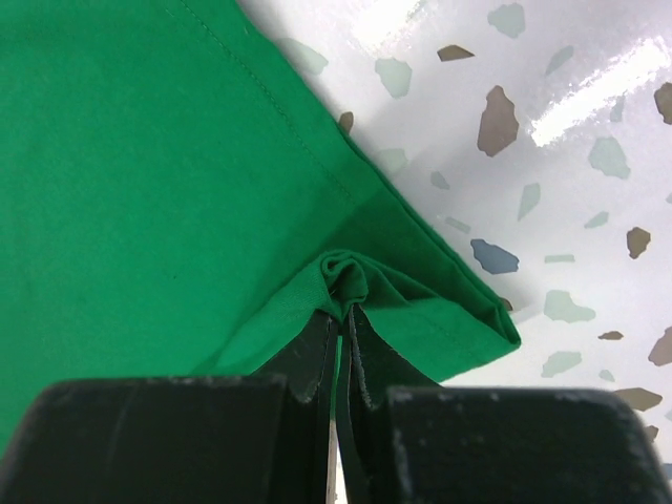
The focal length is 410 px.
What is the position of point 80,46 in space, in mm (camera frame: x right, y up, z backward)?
(-100, 80, -155)

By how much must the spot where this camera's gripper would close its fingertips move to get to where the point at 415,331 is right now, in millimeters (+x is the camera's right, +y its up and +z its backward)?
(32, -13, -27)

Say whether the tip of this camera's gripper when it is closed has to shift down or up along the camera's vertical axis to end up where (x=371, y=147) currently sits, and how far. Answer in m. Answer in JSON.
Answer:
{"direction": "up", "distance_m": 0.059}

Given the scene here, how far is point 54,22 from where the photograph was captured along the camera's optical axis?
15.1cm

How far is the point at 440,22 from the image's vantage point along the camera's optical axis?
0.125 m

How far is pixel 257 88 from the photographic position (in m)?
0.149

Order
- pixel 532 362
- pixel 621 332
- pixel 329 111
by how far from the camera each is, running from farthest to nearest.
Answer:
pixel 532 362 → pixel 621 332 → pixel 329 111

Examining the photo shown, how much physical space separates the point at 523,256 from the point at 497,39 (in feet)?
0.260

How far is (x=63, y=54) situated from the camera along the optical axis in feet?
0.517

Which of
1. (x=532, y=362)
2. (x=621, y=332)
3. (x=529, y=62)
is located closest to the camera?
(x=529, y=62)

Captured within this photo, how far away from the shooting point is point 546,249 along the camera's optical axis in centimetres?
15.7

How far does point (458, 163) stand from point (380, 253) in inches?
1.90

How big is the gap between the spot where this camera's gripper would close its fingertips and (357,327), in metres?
0.037

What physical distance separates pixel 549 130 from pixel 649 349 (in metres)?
0.106

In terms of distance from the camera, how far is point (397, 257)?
0.172 m

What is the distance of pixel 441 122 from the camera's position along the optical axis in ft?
0.464

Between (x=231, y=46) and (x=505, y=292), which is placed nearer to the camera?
(x=231, y=46)

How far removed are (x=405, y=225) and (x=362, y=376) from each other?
0.307 feet

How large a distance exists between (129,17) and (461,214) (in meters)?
0.140

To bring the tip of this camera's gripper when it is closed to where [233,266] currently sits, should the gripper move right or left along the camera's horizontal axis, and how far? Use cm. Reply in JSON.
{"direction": "left", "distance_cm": 5.2}

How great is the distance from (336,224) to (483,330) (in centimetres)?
7.6

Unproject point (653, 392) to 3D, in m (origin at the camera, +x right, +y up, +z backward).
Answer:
(0.138, -0.060, -0.182)

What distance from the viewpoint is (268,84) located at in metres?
0.147

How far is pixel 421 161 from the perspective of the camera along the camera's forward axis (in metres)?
0.150

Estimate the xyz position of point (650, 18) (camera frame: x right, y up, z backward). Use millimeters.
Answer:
(84, 66, -113)

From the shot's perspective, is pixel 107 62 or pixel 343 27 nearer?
pixel 343 27

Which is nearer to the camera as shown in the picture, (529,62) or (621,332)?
(529,62)
